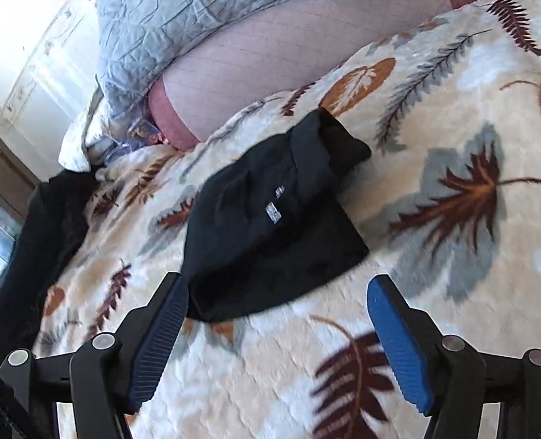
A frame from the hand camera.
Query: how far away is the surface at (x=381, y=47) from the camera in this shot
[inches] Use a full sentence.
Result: Measured from the camera, the surface at (x=381, y=47) is 18.4 inches away.
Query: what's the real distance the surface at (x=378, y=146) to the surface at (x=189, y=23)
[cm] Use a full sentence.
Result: The segment joining the surface at (x=378, y=146) and the surface at (x=189, y=23) has a length of 47.1 centimetres.
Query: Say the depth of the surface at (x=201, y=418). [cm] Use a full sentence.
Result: In camera coordinates, the surface at (x=201, y=418) has a depth of 22.1 centimetres.
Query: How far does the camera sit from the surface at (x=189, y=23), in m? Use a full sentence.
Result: In this image, the depth of the surface at (x=189, y=23) is roughly 0.532 metres.
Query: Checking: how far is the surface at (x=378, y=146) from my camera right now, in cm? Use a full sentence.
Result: In camera coordinates, the surface at (x=378, y=146) has a depth of 31.4 centimetres.
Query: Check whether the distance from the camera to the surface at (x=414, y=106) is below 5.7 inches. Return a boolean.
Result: false
